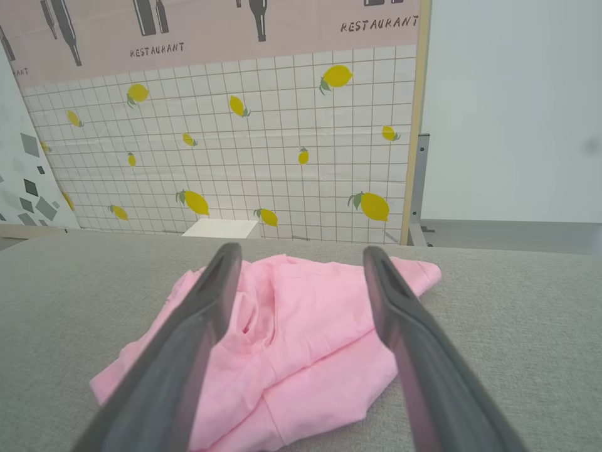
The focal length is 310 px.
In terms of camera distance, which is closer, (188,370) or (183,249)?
(188,370)

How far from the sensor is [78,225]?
119.8cm

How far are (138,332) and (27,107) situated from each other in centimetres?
113.6

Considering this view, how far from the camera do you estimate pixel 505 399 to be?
21.8cm

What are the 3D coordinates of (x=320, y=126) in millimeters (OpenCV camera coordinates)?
(52, -264, 823)

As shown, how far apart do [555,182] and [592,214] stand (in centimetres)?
16.4

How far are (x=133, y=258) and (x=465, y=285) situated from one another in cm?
42.3

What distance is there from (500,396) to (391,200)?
690mm

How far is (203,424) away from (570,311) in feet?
1.09

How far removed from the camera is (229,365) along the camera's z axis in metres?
0.21

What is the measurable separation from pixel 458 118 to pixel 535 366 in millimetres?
817

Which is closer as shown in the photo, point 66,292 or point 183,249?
point 66,292

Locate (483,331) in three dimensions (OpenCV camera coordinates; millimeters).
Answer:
(159, 92, 273)

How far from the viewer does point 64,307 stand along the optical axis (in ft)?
1.11

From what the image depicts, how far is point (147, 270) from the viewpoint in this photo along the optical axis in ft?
1.31

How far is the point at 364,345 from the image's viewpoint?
24.2 cm

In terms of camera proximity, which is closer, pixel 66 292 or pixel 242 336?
pixel 242 336

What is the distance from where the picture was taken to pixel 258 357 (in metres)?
0.22

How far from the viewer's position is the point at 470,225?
1029mm

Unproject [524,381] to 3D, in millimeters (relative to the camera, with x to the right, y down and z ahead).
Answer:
(165, 115, 229)

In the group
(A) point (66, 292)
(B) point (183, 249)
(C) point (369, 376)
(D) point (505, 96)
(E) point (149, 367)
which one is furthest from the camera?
(D) point (505, 96)

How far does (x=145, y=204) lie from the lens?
3.531ft

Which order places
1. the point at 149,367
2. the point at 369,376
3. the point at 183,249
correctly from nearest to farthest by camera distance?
the point at 149,367 → the point at 369,376 → the point at 183,249
